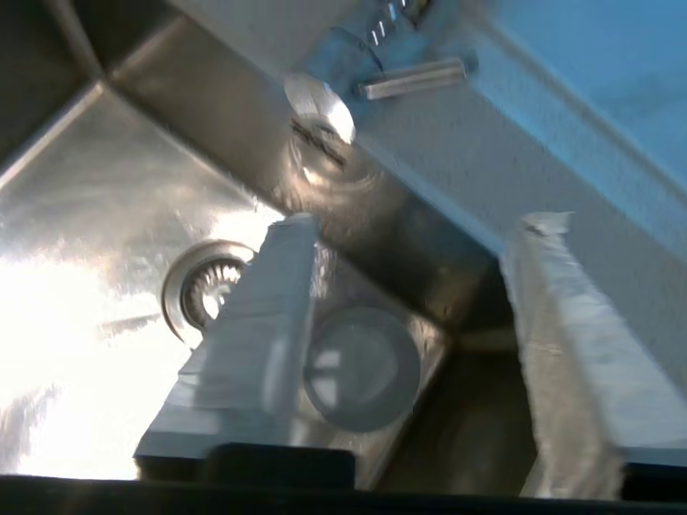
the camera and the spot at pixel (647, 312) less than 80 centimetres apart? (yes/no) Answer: yes
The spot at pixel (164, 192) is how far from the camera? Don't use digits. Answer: forty-nine centimetres
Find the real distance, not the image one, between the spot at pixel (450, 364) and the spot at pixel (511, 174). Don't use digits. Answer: twenty-five centimetres
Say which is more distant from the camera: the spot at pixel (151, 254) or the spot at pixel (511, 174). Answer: the spot at pixel (151, 254)
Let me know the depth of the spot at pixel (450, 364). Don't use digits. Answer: fifty-one centimetres
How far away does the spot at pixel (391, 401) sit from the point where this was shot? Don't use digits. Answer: forty-nine centimetres
